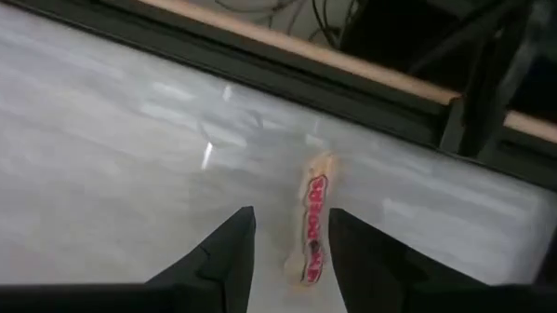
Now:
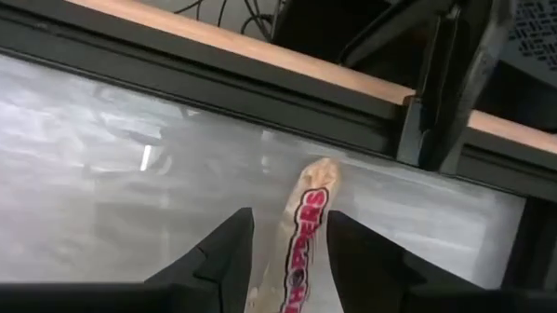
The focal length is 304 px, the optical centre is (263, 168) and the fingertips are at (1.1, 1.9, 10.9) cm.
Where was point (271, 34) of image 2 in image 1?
[340, 43]
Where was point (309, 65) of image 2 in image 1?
[372, 70]
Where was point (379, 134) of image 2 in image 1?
[428, 127]
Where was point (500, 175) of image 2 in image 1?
[535, 171]
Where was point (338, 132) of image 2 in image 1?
[393, 123]
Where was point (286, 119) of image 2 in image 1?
[350, 110]
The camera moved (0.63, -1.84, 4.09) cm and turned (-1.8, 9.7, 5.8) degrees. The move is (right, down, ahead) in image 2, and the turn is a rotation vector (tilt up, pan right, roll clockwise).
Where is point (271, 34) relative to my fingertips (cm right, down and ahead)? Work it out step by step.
Match in image 1: (340, 43)
Lens distortion: small
With the camera's turn undone = (340, 43) rotated by (1.8, -9.7, -5.8) degrees = (275, 30)
Disparity in x = 275 - 271 = 4 px, too small to triangulate
Depth by eye: about 13.5 cm
Right of the camera = (x - centre x) * depth / focal length = (271 - 263) * 13.5 / 304 = 0.4 cm
Down from the camera = (y - centre y) * depth / focal length = (34 - 168) * 13.5 / 304 = -6.0 cm
From the fingertips = (right, down, depth) - fingertips = (0.4, -6.0, 13.5) - (1.1, 1.9, 10.9) = (-0.7, -7.9, 2.6) cm
Is that point where the fingertips would close? no
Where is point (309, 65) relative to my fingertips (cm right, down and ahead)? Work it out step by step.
Match in image 1: (372, 70)
Lens distortion: small
With the camera's turn undone = (372, 70) rotated by (1.8, -9.7, -5.8) degrees = (307, 56)
Disparity in y = 56 - 65 = -9 px, too small to triangulate
Depth by eye: about 11.8 cm
Right of the camera = (x - centre x) * depth / focal length = (309 - 263) * 11.8 / 304 = 1.8 cm
Down from the camera = (y - centre y) * depth / focal length = (65 - 168) * 11.8 / 304 = -4.0 cm
From the fingertips = (right, down, depth) - fingertips = (1.8, -4.0, 11.8) - (1.1, 1.9, 10.9) = (0.7, -5.9, 0.9) cm
Is that point where the fingertips would close? no
